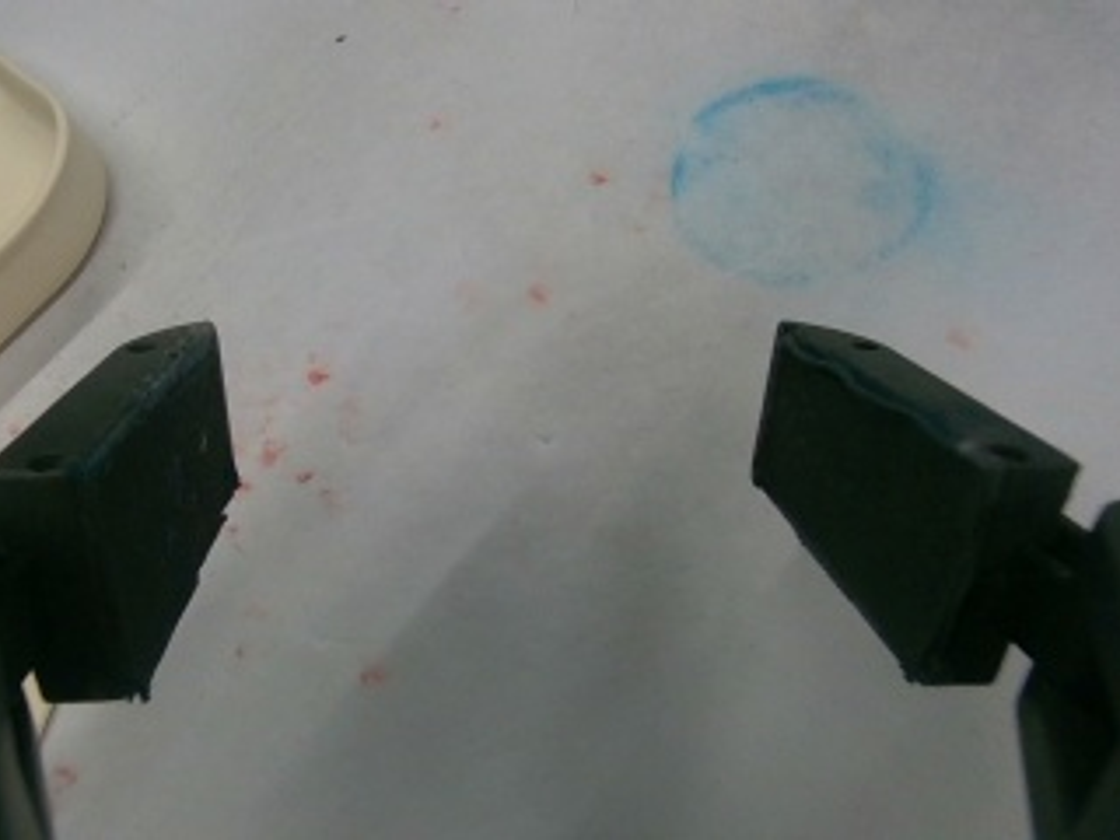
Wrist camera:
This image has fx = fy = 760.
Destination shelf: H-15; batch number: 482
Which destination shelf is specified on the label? The specified destination shelf is H-15.
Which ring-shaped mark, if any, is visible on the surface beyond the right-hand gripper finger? A faint blue ring is on the surface beyond the right-hand gripper finger.
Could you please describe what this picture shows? The picture shows two dark gripper fingers above a whitish surface marked with a faint blue ring and scattered red spots, with part of a cream-coloured object with a raised rim at the left edge.
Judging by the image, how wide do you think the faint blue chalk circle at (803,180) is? 43 mm
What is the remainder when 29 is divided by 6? The remainder is 5.
